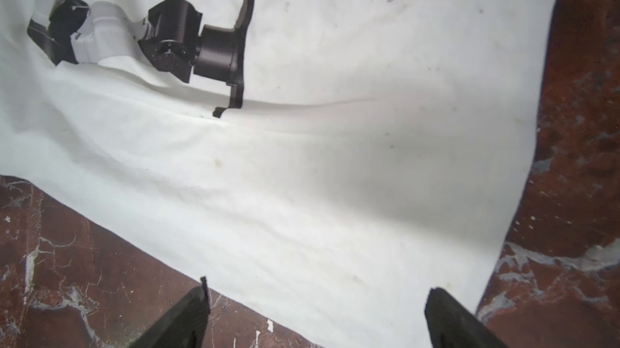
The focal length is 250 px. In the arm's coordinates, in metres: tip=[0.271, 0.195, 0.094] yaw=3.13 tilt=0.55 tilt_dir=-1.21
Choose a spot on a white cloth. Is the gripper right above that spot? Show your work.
White cloth: pixel (336, 200)
Spot straight below the gripper: (337, 238)
Error right in the picture ~ -0.001 m
Error up in the picture ~ 0.025 m
Picture right, in the arm's axes = (cos(yaw), sin(yaw)) = (cos(3.13), sin(3.13)) = (-1.000, 0.012)
Picture up, in the arm's axes = (-sin(yaw), cos(yaw)) = (-0.012, -1.000)
Move = error right * picture right + error up * picture up = -0.001 * (-1.000, 0.012) + 0.025 * (-0.012, -1.000) = (0.001, -0.025) m
Goal = tip + move = (0.271, 0.195) + (0.001, -0.025) = (0.272, 0.170) m
Length of the move = sqrt(0.001**2 + (-0.025)**2) = 0.025 m
Lined up (within 0.02 m)? 0.025 >= 0.02, so no
